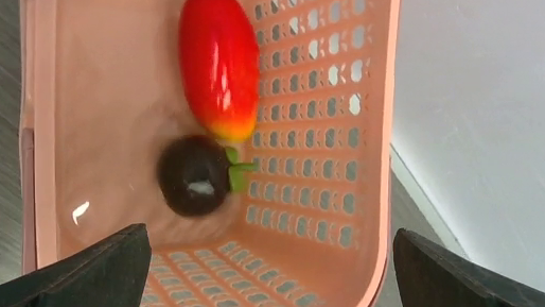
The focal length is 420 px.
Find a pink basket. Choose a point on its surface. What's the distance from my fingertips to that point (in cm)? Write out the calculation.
Where the fingertips would meet: at (270, 235), depth ≈ 14.9 cm
Pink basket: at (362, 282), depth ≈ 25.7 cm
Forward = object depth - fingertip depth = 25.7 - 14.9 = 10.8 cm
Right of the fingertips ≈ 5.5 cm
Down from the fingertips ≈ 4.1 cm
Total distance = sqrt(forward^2 + right^2 + down^2) = sqrt(10.8^2 + 5.5^2 + 4.1^2) = 12.8 cm
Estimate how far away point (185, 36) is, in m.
0.317
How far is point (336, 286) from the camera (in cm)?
26.7
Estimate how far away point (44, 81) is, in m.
0.158
